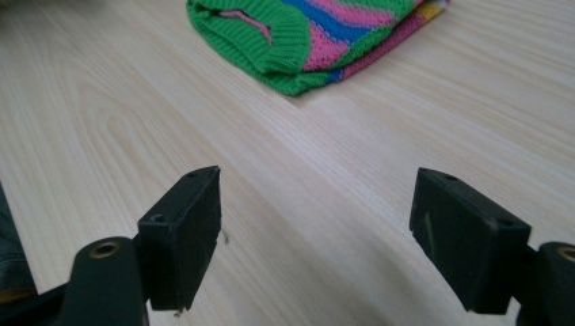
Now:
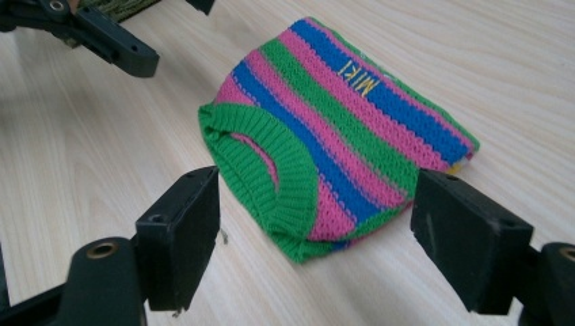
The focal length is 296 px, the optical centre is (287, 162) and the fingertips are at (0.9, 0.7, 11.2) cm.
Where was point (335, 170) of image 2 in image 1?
[325, 16]
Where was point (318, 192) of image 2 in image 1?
[310, 33]
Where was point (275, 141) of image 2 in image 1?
[267, 8]
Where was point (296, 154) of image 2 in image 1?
[286, 12]
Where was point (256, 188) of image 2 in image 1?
[250, 47]
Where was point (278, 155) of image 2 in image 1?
[270, 18]
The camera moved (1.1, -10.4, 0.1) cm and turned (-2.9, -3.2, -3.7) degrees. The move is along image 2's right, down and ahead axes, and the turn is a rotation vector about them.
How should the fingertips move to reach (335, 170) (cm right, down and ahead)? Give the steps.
In image 1: (325, 16)
Lens distortion: small
Without the rotation = (325, 16) rotated by (2.9, 3.2, 3.7) degrees = (353, -1)
Parallax in y = -1 - 170 = -171 px
Pixels from centre = -1 - 162 = -163 px
Depth = (focal length * move down - pixels from centre * move ahead) / parallax = (296 * (-10.4) - (-163) * 0.1) / (-171) = (-3078.4 - (-16.3)) / (-171) = -3062.1 / (-171) = 17.9 cm
Right of the camera = (x - centre x) * depth / focal length = (335 - 287) * 17.9 / 296 = 2.9 cm
Down from the camera = (y - centre y) * depth / focal length = (170 - 162) * 17.9 / 296 = 0.5 cm
From the fingertips = (right, down, depth) - fingertips = (2.9, 0.5, 17.9) - (0.9, 0.7, 11.2) = (2.0, -0.2, 6.7) cm
Would closing now pinch that exact spot? no
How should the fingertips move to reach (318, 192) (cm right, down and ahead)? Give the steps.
In image 1: (310, 33)
Lens distortion: small
Without the rotation = (310, 33) rotated by (2.9, 3.2, 3.7) degrees = (337, 16)
Parallax in y = 16 - 192 = -176 px
Pixels from centre = 16 - 162 = -146 px
Depth = (focal length * move down - pixels from centre * move ahead) / parallax = (296 * (-10.4) - (-146) * 0.1) / (-176) = (-3078.4 - (-14.6)) / (-176) = -3063.8 / (-176) = 17.4 cm
Right of the camera = (x - centre x) * depth / focal length = (318 - 287) * 17.4 / 296 = 1.8 cm
Down from the camera = (y - centre y) * depth / focal length = (192 - 162) * 17.4 / 296 = 1.8 cm
From the fingertips = (right, down, depth) - fingertips = (1.8, 1.8, 17.4) - (0.9, 0.7, 11.2) = (0.9, 1.1, 6.2) cm
Would closing now pinch that exact spot? no
